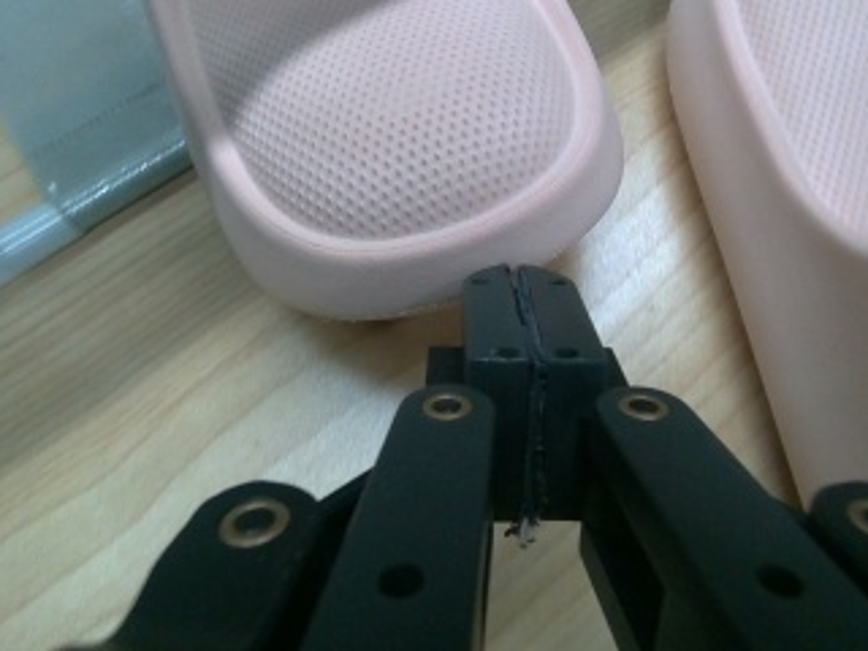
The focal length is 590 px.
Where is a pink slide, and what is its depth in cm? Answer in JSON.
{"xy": [400, 139], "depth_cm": 10.8}
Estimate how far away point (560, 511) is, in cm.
8.4
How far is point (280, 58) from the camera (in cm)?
11.6
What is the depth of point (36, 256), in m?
0.15
